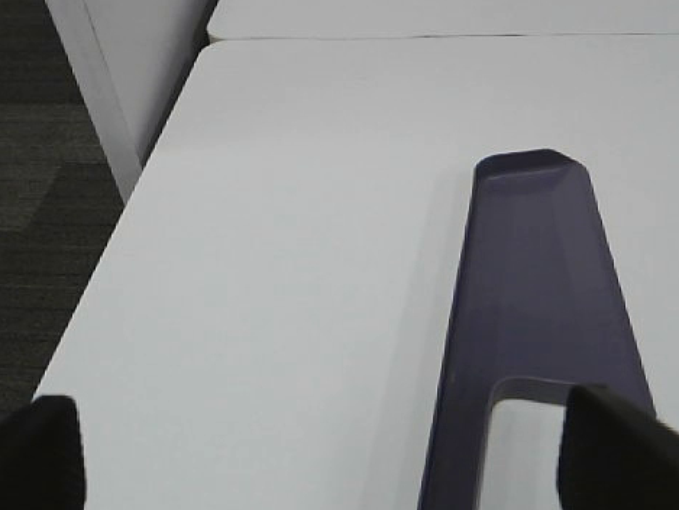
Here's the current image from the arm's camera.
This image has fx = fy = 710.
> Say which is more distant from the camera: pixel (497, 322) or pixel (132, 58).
pixel (132, 58)
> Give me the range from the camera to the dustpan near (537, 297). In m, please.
0.470 meters
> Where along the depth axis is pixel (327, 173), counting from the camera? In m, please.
0.579 meters
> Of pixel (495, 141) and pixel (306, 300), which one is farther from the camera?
pixel (495, 141)
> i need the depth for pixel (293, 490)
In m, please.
0.397 meters
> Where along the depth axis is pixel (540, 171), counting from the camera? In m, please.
0.546 meters
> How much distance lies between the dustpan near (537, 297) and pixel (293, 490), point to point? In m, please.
0.199 meters
